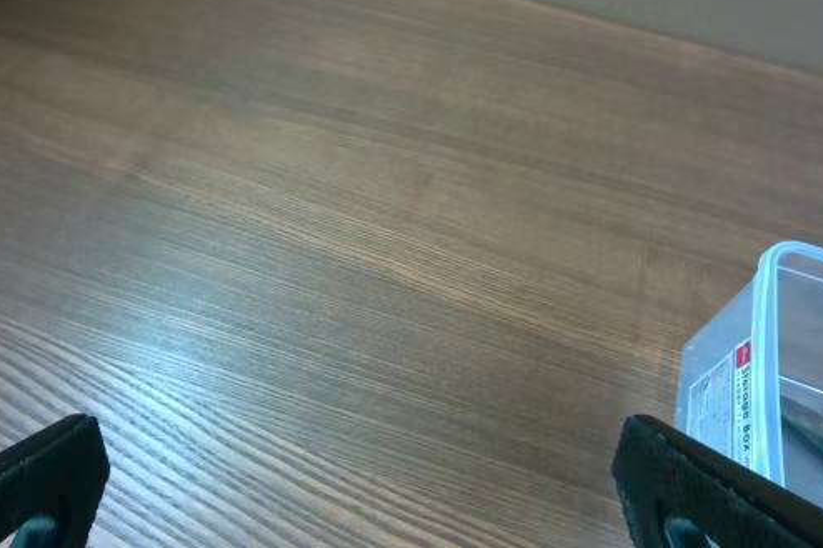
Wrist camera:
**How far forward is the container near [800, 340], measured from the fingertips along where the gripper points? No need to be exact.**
Approximately 0.19 metres

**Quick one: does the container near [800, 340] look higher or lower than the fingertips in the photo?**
Higher

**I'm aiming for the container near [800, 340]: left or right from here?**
Right

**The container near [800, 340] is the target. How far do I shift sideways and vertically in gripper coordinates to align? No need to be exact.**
0.25 metres to the right, then 0.11 metres down

